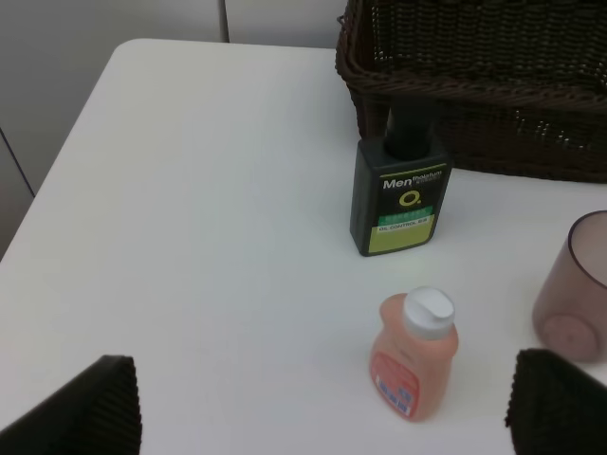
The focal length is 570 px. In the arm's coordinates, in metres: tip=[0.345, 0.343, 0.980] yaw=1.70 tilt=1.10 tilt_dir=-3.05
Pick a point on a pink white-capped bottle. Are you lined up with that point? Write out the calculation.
Pink white-capped bottle: pixel (413, 355)
Spot straight below the gripper: below the picture
Error right in the picture ≈ 0.080 m
Error up in the picture ≈ 0.125 m
Picture right, in the arm's axes = (cos(yaw), sin(yaw)) = (cos(1.70), sin(1.70)) = (-0.129, 0.992)
Picture up, in the arm's axes = (-sin(yaw), cos(yaw)) = (-0.992, -0.129)
Move = error right × picture right + error up × picture up = 0.080 × (-0.129, 0.992) + 0.125 × (-0.992, -0.129) = (-0.134, 0.063) m
Goal = tip + move = (0.345, 0.343) + (-0.134, 0.063) = (0.211, 0.406) m
Length of the move = √((-0.134)² + 0.063²) = 0.148 m
Lined up (within 0.02 m)? 0.148 ≥ 0.02, so no
